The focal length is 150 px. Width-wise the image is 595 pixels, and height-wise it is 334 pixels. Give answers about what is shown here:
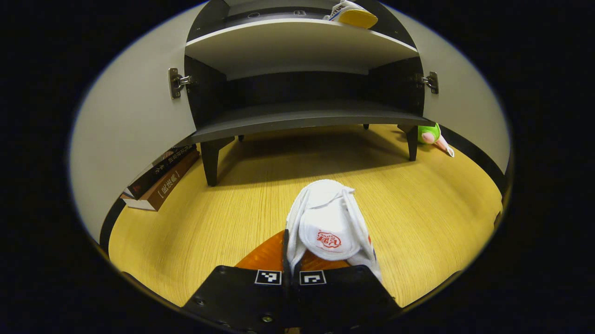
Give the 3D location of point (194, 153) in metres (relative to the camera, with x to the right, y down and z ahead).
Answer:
(-0.327, -0.055, 0.387)

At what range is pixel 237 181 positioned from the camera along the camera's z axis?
28.5 cm

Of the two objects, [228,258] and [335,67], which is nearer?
[228,258]

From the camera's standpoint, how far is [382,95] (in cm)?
34.8

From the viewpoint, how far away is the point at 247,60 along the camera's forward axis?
10.65 inches

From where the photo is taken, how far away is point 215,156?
0.855 feet

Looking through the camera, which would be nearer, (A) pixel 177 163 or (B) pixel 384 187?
(B) pixel 384 187

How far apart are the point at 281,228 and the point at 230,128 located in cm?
17.0

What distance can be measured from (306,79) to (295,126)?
0.33 metres

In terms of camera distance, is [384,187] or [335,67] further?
[335,67]

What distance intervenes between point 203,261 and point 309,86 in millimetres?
549

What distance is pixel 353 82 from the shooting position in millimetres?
414

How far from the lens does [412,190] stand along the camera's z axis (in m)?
0.20

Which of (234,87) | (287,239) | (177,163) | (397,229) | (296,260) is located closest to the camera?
(296,260)

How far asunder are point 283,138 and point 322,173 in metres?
0.23

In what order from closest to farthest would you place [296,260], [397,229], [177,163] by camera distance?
[296,260] → [397,229] → [177,163]

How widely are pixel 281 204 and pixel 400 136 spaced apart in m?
0.47

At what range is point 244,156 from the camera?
37.6 centimetres

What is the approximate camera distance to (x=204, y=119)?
0.804 ft

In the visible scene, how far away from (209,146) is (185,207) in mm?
144

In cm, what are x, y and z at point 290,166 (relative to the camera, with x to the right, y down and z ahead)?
(-1.4, -0.6, 31.4)

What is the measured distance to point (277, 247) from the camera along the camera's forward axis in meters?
0.11

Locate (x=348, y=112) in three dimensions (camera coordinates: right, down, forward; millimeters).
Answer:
(83, -102, 214)
